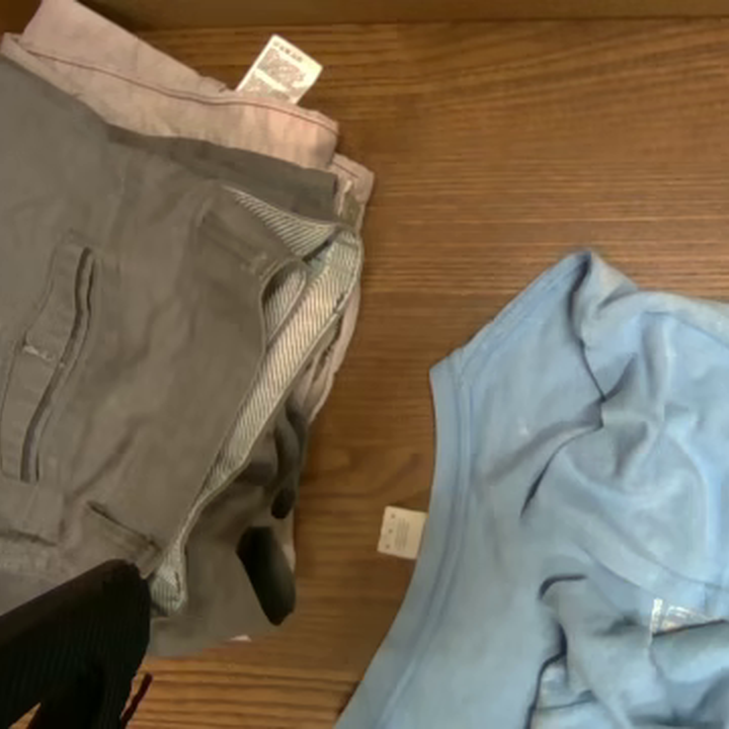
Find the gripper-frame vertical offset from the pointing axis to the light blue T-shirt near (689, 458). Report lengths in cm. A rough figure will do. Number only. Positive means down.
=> 13
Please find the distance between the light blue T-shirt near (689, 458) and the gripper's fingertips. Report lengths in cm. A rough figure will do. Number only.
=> 29
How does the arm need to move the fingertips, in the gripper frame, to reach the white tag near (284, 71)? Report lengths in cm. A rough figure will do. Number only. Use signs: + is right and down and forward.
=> -11, -6, 36
